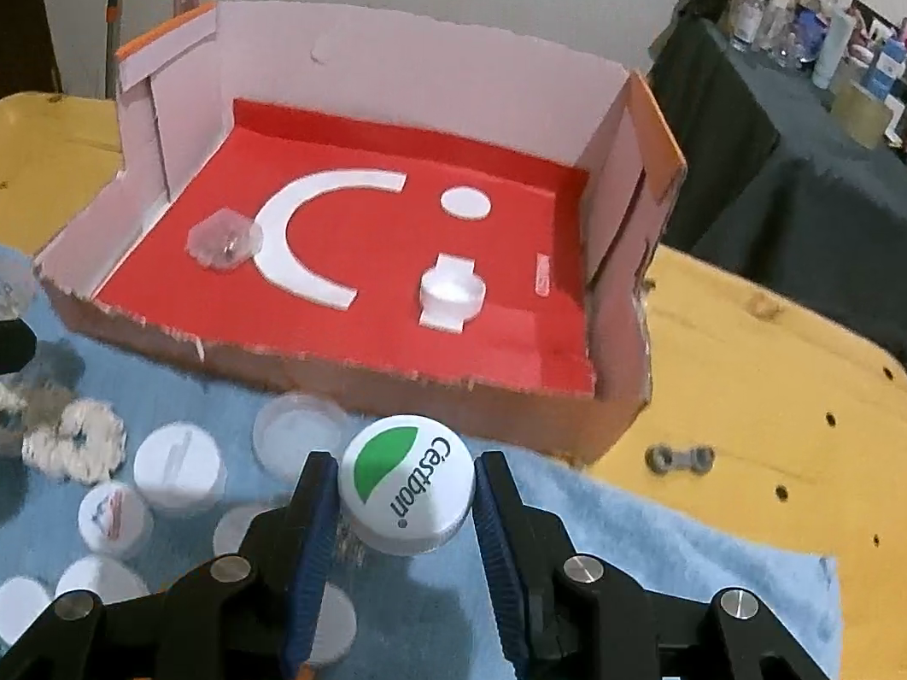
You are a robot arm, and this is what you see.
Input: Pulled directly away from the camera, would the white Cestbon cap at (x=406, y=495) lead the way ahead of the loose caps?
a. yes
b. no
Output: b
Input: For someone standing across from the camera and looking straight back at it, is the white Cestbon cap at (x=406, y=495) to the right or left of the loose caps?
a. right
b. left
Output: b
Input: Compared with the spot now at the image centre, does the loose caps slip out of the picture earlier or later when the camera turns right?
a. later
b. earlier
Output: b
